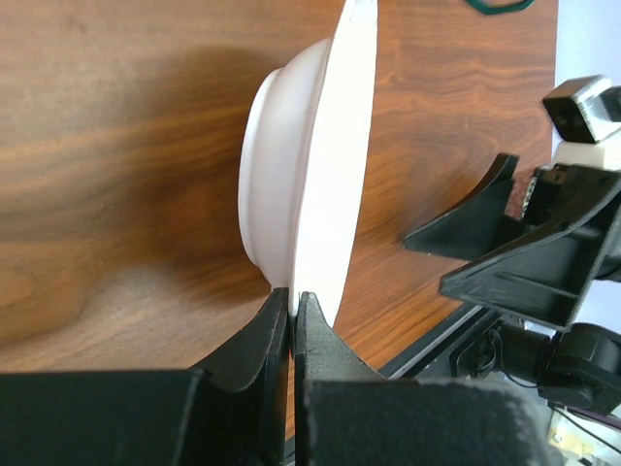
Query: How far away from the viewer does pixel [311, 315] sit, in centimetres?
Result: 11.4 centimeters
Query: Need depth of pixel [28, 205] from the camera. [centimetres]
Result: 16.3 centimeters
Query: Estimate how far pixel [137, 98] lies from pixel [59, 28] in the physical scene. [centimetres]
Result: 3.9 centimeters
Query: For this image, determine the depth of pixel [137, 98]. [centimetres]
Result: 18.6 centimeters
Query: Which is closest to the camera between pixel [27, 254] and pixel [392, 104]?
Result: pixel [27, 254]
